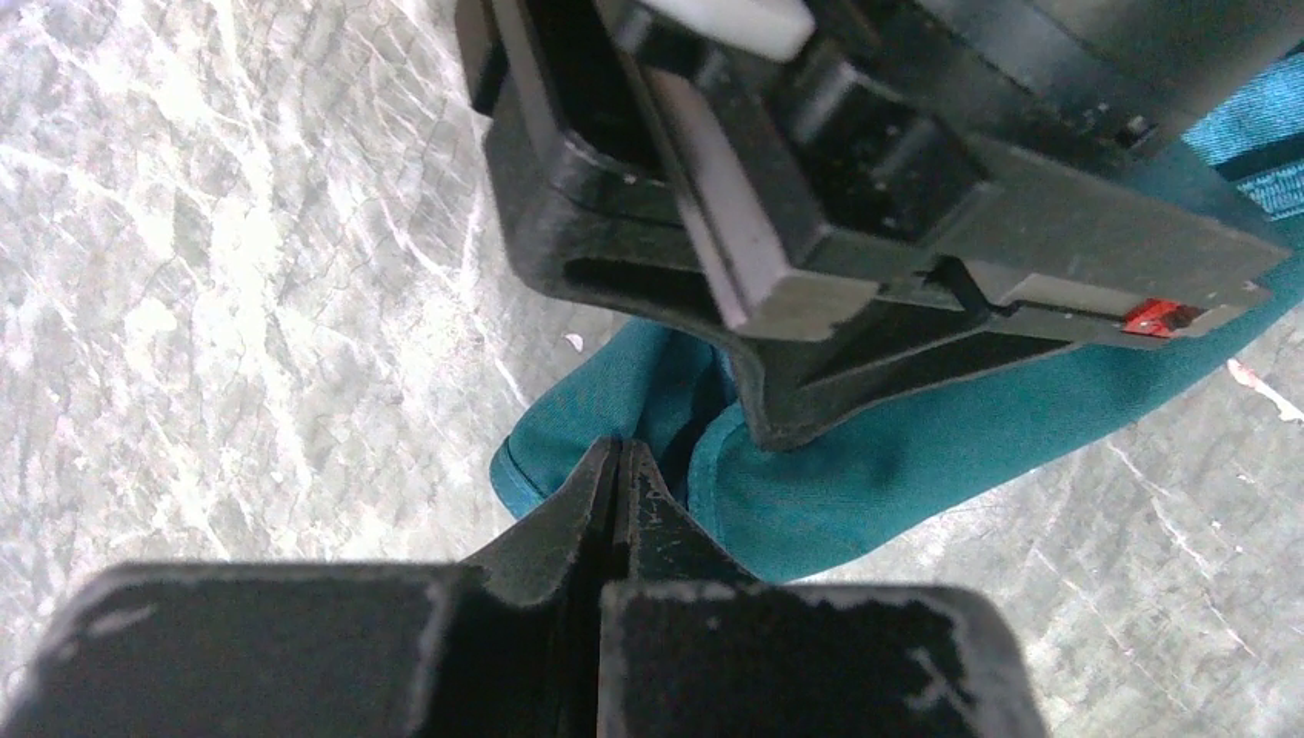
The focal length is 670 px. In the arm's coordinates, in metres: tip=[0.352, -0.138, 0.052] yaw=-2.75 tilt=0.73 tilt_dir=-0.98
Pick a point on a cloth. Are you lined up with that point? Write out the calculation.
Cloth: at (798, 508)
Spot straight below the gripper: (653, 411)
Error right in the picture: about 0.039 m
Error up in the picture: about -0.017 m
Picture right, in the arm's axes = (cos(yaw), sin(yaw)) = (cos(-2.75), sin(-2.75)) = (-0.924, -0.382)
Picture up, in the arm's axes = (-sin(yaw), cos(yaw)) = (0.382, -0.924)
Move = error right * picture right + error up * picture up = 0.039 * (-0.924, -0.382) + (-0.017) * (0.382, -0.924) = (-0.043, 0.001) m
Target = tip + move = (0.352, -0.138) + (-0.043, 0.001) = (0.309, -0.137) m
Length of the move = sqrt((-0.043)^2 + 0.001^2) = 0.043 m
Lined up (within 0.02 m)? 0.043 >= 0.02, so no
